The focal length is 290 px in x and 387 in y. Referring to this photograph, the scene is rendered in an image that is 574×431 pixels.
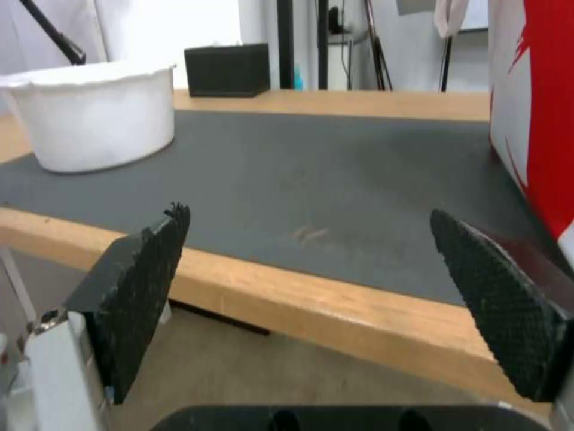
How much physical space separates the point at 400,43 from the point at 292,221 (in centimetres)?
283.2

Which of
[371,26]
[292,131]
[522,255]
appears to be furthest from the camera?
[371,26]

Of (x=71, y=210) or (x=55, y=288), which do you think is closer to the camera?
(x=71, y=210)

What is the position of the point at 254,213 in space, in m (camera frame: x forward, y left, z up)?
(0.297, 0.034, 0.002)

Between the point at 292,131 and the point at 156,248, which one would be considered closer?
the point at 156,248

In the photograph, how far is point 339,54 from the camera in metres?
1.80

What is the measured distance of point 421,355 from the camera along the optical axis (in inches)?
7.42

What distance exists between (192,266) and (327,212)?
0.13m

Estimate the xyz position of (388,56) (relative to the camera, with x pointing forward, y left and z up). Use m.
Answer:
(2.717, -0.938, 1.114)

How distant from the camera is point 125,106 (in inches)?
14.91

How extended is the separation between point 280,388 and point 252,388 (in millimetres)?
104

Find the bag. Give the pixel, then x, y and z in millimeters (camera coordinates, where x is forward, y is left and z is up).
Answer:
[532, 90], at (203, -172, 66)

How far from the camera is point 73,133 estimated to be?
367 millimetres

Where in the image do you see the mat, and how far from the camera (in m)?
(335, 173), 0.356 m

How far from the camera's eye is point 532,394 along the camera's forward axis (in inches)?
2.97

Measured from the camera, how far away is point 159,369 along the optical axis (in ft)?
3.72

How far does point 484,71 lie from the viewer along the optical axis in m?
2.49

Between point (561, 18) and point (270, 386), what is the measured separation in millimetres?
1060

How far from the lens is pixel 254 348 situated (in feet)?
3.88
